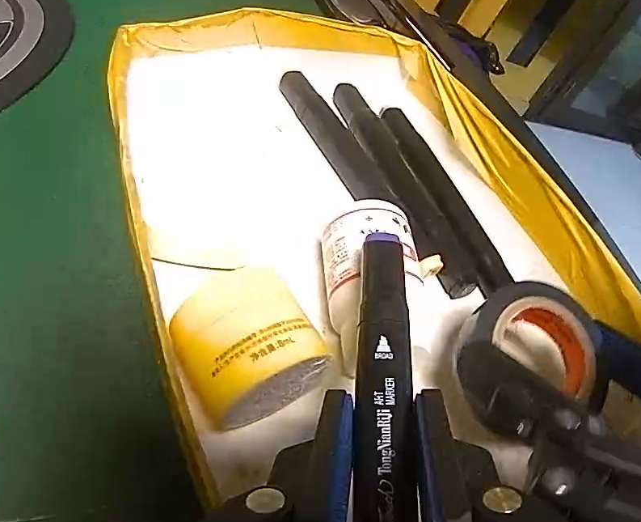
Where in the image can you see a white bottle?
[351,259]

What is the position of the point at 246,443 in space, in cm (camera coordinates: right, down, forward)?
(-2.3, 5.4, 14.1)

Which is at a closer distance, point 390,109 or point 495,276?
point 495,276

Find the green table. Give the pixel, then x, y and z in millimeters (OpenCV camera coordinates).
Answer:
(2, 311), at (-111, 16, 146)

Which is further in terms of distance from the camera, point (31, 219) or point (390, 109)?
point (390, 109)

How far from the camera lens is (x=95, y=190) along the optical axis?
193 millimetres

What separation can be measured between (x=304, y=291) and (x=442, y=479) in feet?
0.39

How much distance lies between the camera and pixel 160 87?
23.6 cm

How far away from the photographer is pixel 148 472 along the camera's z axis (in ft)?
0.44

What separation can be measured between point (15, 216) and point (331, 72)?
0.637 feet

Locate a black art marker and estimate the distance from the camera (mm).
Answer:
(383,392), 116 mm

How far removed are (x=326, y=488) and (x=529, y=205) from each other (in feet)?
0.67

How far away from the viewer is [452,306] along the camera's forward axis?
21.5cm

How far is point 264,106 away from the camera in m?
0.26

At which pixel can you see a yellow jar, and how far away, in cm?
(252, 343), 13.0 cm

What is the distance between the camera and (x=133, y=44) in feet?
0.72

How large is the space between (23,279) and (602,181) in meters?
2.85

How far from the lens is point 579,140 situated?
266.9 centimetres

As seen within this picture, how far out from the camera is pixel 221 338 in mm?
129

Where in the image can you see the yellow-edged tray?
(127, 133)

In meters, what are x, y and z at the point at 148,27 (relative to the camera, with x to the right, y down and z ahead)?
(-0.089, -0.115, 0.221)

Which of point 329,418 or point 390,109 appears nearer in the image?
point 329,418
